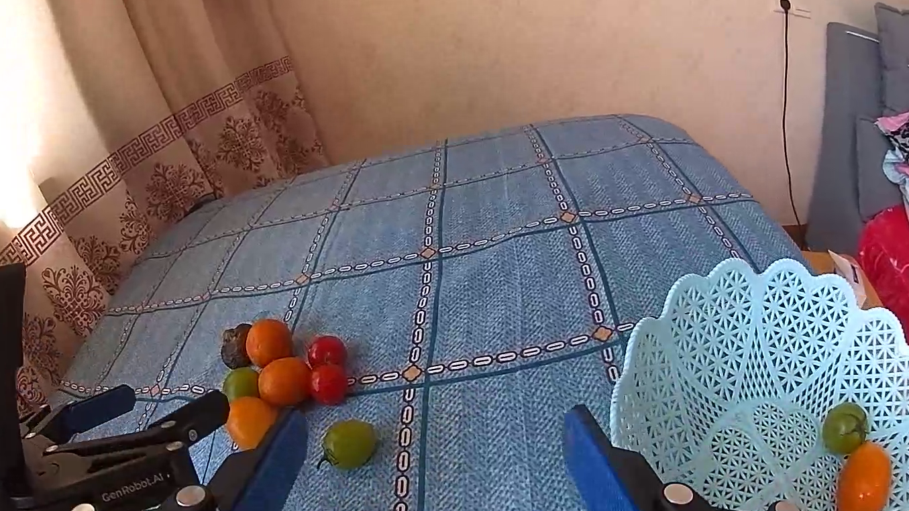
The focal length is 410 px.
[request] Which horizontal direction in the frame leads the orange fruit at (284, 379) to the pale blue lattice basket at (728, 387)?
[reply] right
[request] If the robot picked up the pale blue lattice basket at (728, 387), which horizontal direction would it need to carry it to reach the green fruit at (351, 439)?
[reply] left
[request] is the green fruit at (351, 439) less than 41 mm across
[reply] yes
